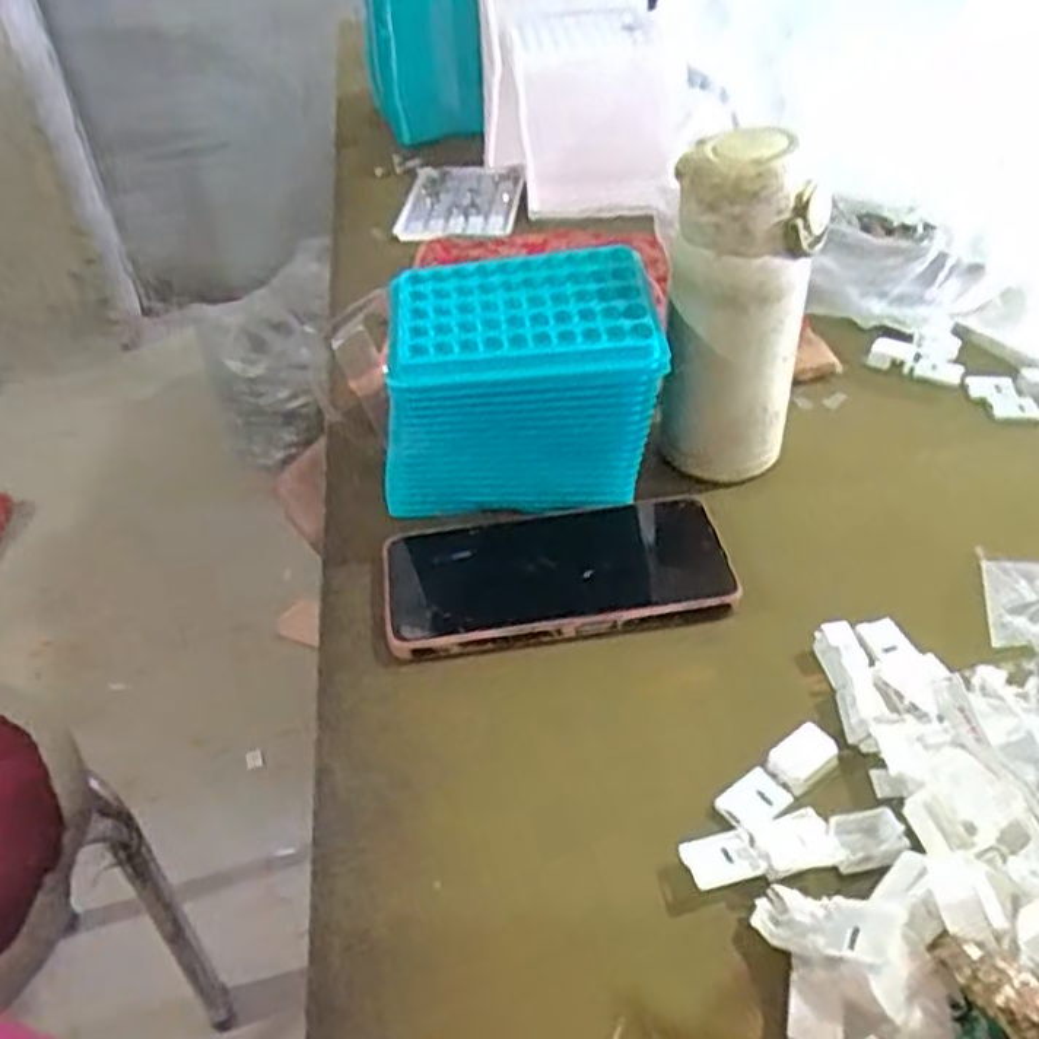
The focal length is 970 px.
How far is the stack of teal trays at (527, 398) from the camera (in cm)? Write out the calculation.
Opposite edges: (385, 370), (668, 370)
Real size ≈ 14.7 cm
Size in the image = 668 - 385 = 283 px
Depth = focal length · real size / size in the image = 970 · 14.7 / 283 = 50.4 cm
